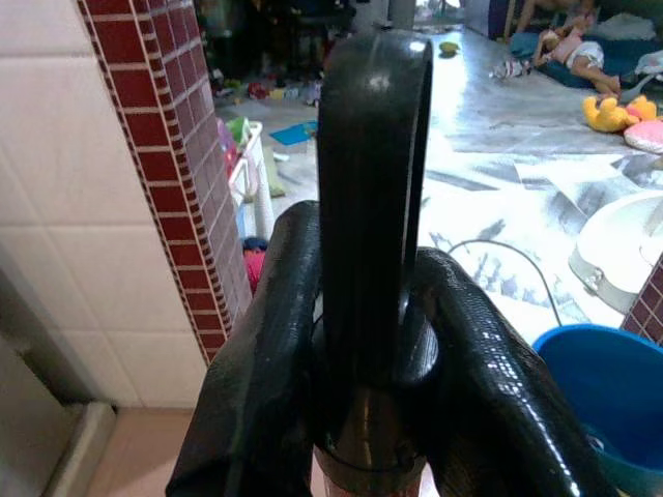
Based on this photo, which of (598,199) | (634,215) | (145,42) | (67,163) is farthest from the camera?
(598,199)

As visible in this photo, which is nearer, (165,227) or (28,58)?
(28,58)

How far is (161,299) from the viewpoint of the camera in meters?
0.730

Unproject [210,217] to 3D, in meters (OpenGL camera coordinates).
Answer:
(-0.188, 0.045, -0.662)

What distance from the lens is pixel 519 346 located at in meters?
0.063

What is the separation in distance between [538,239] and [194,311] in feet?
3.600

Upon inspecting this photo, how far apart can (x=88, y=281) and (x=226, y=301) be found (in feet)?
0.772

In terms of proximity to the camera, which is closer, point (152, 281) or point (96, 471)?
point (152, 281)

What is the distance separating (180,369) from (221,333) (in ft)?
0.532

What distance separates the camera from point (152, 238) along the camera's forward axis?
651 mm

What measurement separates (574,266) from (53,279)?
1272 mm

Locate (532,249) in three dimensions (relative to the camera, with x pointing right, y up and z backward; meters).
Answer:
(0.628, -0.006, -1.311)

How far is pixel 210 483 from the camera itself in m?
0.067

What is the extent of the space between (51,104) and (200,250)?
265 millimetres

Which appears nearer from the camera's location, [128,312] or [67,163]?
[67,163]

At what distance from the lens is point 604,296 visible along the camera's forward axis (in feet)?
3.642

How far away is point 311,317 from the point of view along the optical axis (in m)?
0.067

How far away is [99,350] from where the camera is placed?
837 millimetres

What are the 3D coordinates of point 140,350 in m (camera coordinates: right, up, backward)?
(-0.373, -0.203, -0.827)

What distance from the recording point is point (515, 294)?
1.166 metres

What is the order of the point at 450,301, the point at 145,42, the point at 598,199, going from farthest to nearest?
the point at 598,199 → the point at 145,42 → the point at 450,301

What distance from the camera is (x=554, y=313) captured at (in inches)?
43.36

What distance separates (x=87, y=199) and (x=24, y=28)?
224mm
